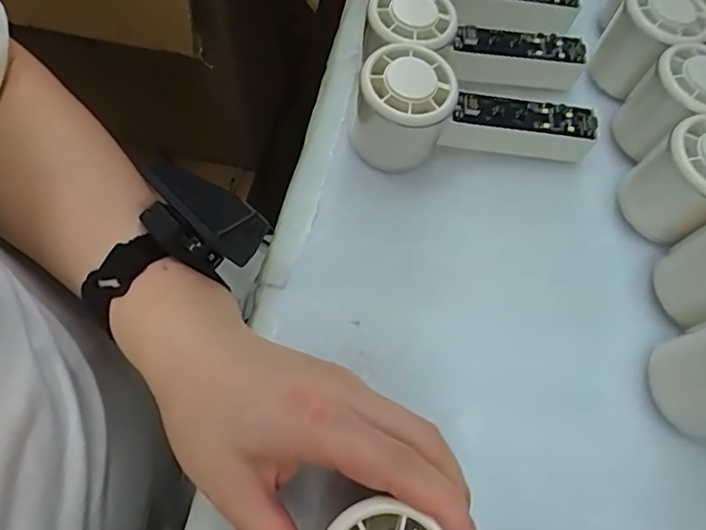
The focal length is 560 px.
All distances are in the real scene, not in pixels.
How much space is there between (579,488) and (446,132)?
212 millimetres

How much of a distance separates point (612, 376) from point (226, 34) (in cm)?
45.8

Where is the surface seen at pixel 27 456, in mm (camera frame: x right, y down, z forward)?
(-139, 82, 239)

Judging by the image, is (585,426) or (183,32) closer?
(585,426)

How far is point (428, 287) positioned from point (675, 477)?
157 mm

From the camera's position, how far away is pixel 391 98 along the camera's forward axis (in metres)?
0.31

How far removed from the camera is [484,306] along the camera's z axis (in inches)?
12.66

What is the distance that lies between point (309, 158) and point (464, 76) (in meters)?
0.12

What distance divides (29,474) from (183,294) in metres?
0.10

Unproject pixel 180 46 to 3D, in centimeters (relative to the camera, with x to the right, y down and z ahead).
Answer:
(-15.4, -19.4, 49.6)

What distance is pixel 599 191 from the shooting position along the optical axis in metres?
0.36

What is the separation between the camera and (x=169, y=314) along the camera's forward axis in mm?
259

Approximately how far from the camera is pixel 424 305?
0.32 meters

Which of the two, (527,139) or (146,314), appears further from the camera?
(527,139)

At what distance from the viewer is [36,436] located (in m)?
0.24

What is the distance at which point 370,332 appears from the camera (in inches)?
12.26

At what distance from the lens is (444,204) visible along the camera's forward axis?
1.134ft

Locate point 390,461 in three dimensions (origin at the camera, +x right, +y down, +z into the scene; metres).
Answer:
(0.014, 0.074, 0.209)

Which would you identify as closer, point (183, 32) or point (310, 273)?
point (310, 273)

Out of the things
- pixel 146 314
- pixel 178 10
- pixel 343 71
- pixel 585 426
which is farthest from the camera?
pixel 178 10

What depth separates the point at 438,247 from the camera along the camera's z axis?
33.4 centimetres

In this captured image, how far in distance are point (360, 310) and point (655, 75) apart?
0.743ft

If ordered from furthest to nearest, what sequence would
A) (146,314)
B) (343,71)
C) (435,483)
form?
(343,71)
(146,314)
(435,483)
